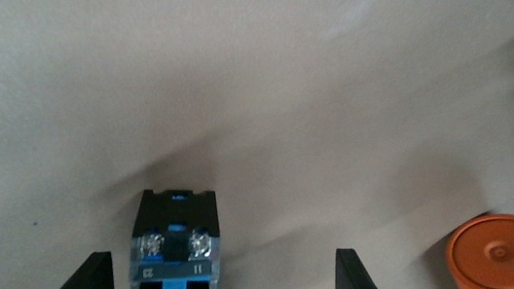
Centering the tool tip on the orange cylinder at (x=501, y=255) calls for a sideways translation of 12.2 centimetres right.
